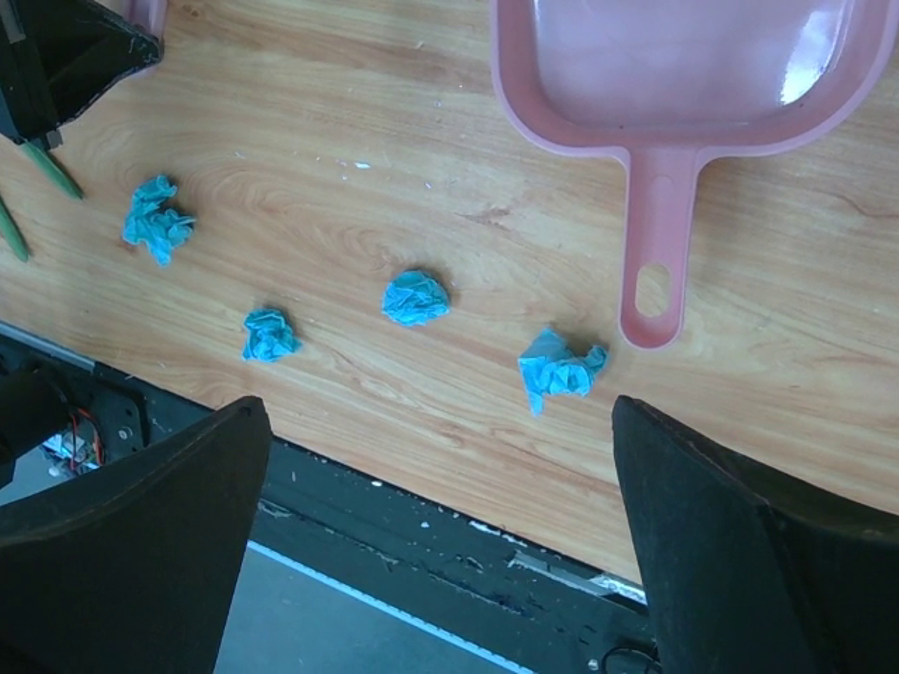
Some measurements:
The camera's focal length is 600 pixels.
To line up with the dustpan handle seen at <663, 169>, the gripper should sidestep right.
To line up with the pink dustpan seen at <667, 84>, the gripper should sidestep right.
